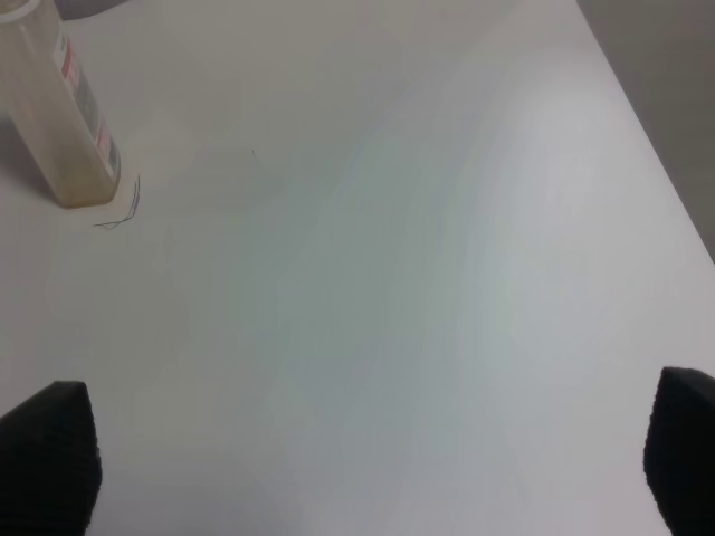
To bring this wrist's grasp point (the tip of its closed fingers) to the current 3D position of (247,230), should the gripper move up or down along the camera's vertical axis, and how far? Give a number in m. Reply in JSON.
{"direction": "up", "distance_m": 0.059}

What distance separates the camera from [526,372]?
380 mm

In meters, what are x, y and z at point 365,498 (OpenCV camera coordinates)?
(0.005, 0.113, 0.338)

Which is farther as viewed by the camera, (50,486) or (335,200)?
(335,200)

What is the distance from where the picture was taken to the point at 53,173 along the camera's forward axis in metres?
0.44

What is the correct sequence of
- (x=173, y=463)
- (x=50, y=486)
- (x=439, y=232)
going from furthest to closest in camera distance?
1. (x=439, y=232)
2. (x=173, y=463)
3. (x=50, y=486)

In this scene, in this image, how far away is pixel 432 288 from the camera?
0.42m

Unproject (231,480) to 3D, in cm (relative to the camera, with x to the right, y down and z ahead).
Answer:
(-6.3, 10.6, 34.6)

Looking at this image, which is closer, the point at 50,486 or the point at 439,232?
the point at 50,486

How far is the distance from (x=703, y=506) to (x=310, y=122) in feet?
1.47

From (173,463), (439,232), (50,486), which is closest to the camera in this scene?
(50,486)

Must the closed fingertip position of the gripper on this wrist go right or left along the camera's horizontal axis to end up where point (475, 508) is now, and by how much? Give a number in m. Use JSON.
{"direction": "right", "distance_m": 0.055}

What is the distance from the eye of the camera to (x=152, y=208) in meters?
0.47

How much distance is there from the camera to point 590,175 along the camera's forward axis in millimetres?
475

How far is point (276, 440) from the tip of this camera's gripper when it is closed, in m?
0.25

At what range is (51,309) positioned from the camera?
1.362ft

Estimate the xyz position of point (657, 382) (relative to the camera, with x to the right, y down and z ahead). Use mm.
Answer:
(167, 61, 376)

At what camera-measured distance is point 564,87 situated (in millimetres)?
537

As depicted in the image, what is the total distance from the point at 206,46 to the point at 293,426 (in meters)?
0.36

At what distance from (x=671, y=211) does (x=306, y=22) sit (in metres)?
0.34

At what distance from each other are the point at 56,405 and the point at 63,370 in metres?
0.31

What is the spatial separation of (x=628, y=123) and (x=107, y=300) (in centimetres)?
39.1

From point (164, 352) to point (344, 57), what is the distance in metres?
0.30

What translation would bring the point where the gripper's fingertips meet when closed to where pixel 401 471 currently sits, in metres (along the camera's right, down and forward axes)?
(0.019, 0.072, 0.227)

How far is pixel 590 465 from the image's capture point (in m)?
0.35

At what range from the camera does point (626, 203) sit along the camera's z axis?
458mm
